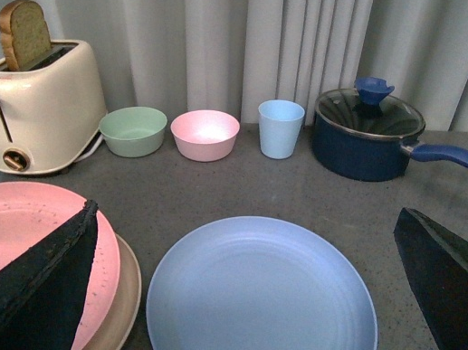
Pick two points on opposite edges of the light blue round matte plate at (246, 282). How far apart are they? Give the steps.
Physical span ≈ 22.2 cm
Edge pixels: (150, 283), (363, 283)
Span in pixels = 363 - 150 = 213 px
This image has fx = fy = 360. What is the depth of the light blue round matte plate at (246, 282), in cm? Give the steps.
Depth = focal length * physical span / span in pixels = 360 * 22.2 / 213 = 37.5 cm
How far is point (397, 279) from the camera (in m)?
0.411
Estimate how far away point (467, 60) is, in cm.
62.2
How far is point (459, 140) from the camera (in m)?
0.679
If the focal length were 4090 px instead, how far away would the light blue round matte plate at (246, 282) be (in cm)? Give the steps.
Depth = focal length * physical span / span in pixels = 4090 * 22.2 / 213 = 426.3 cm
